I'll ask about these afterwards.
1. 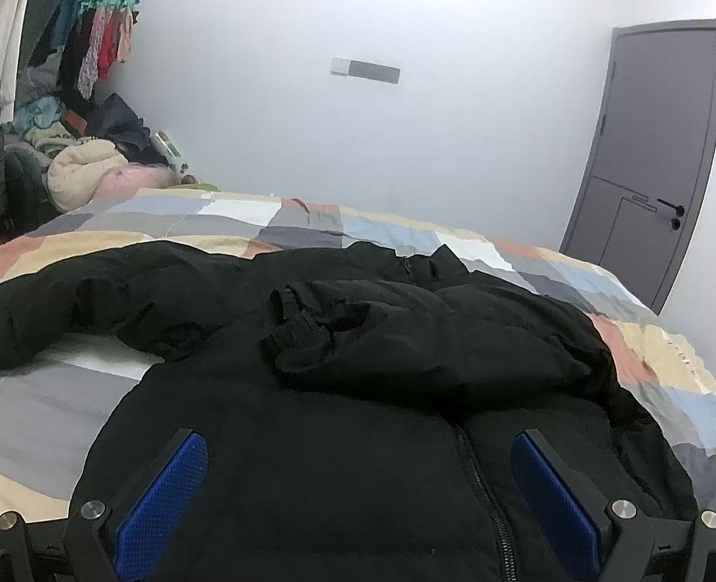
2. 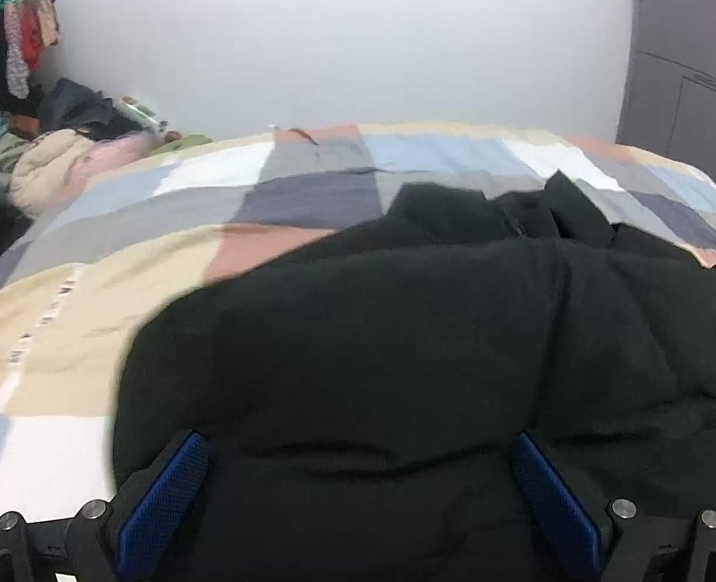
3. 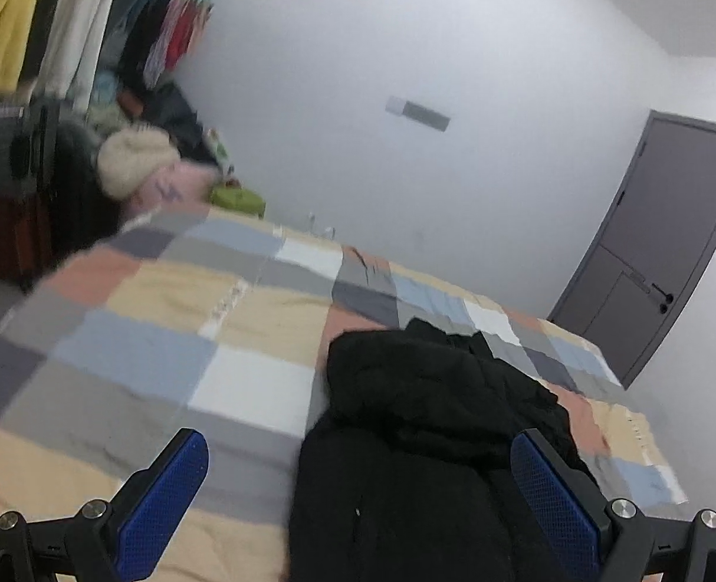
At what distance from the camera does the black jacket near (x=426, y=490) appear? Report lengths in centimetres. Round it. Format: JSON {"value_cm": 46}
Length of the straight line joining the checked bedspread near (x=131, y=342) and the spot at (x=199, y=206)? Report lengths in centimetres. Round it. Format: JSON {"value_cm": 71}
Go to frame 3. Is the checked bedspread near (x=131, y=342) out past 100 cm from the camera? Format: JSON {"value": false}
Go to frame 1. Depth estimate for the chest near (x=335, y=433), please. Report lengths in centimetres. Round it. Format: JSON {"value_cm": 27}
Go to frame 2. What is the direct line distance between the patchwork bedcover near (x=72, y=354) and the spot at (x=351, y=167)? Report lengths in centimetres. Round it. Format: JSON {"value_cm": 43}
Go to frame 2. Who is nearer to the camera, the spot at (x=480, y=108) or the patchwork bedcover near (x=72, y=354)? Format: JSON {"value": "patchwork bedcover near (x=72, y=354)"}
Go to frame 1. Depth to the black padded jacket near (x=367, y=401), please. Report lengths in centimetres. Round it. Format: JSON {"value_cm": 31}
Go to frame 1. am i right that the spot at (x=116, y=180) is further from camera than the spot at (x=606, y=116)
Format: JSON {"value": false}
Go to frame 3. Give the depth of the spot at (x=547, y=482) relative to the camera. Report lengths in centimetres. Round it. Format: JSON {"value_cm": 8}
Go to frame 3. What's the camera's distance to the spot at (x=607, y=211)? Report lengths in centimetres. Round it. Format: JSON {"value_cm": 200}
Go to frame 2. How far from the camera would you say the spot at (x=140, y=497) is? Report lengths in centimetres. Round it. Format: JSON {"value_cm": 7}
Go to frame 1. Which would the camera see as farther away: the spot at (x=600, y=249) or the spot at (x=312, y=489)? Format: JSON {"value": "spot at (x=600, y=249)"}
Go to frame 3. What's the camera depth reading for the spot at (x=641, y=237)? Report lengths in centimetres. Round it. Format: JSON {"value_cm": 164}
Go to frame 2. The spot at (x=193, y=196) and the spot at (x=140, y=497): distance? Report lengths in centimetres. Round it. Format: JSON {"value_cm": 49}
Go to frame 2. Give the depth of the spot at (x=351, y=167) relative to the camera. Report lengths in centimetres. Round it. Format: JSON {"value_cm": 51}
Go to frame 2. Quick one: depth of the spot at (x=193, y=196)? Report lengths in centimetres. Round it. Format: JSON {"value_cm": 48}
